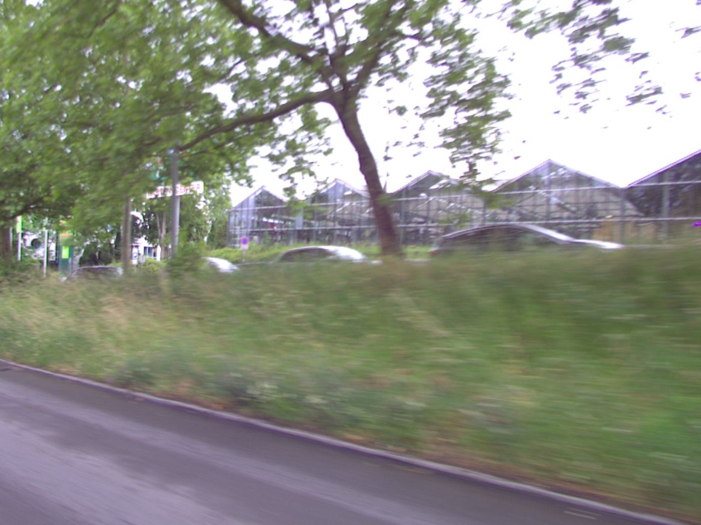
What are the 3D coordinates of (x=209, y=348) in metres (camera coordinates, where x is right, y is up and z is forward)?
(-2.19, -1.30, 8.42)

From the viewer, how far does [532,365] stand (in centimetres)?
665

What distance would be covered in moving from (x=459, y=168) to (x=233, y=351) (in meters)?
8.38

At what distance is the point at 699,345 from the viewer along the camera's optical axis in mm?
6355

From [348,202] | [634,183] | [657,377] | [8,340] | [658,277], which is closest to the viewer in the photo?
[657,377]

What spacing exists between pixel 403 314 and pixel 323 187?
854 cm

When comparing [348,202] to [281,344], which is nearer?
[281,344]

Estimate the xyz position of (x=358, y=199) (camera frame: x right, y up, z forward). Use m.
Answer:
(0.43, 3.88, 35.84)

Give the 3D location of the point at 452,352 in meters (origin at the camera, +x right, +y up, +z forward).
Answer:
(1.27, -1.11, 7.19)

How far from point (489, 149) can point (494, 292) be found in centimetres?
418

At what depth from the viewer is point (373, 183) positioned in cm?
1191

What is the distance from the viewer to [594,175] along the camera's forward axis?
2663 cm

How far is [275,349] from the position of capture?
8.09 meters

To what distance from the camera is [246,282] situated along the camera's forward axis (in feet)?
36.2

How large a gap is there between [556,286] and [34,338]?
10.6 metres

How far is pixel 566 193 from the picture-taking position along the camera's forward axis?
104 feet

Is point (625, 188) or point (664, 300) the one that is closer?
point (664, 300)

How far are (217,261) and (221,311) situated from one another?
2956 mm

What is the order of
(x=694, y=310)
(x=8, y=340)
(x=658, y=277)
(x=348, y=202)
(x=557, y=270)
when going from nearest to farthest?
(x=694, y=310), (x=658, y=277), (x=557, y=270), (x=8, y=340), (x=348, y=202)

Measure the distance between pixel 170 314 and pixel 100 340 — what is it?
2265 mm

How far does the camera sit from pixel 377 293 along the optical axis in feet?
31.8

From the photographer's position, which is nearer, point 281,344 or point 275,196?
point 281,344

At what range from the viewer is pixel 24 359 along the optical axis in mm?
10164
